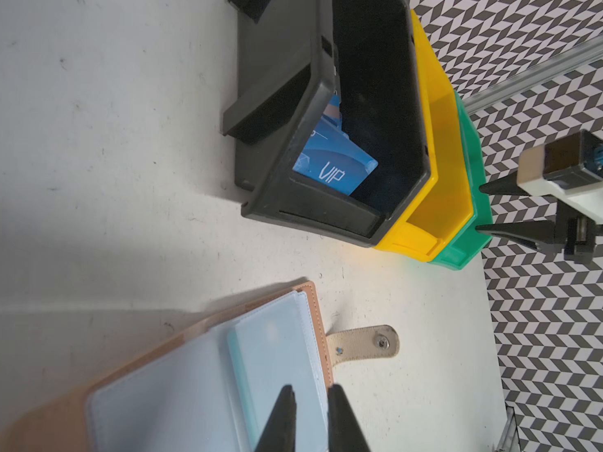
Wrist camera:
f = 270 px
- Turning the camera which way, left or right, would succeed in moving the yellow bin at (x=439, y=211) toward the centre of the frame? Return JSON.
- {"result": "right"}
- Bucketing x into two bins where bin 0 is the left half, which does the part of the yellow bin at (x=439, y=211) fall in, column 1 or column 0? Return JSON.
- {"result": "column 1"}
